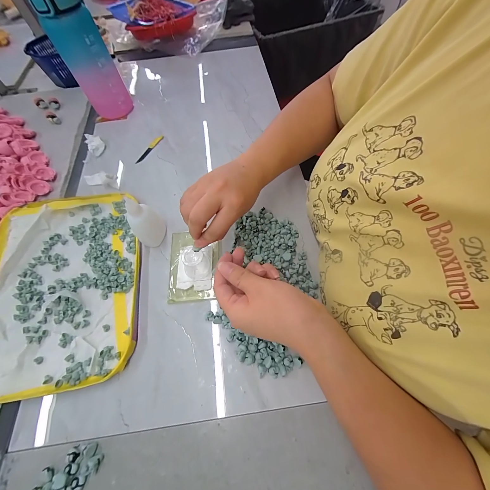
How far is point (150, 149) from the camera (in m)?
0.441
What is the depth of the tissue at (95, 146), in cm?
44.8
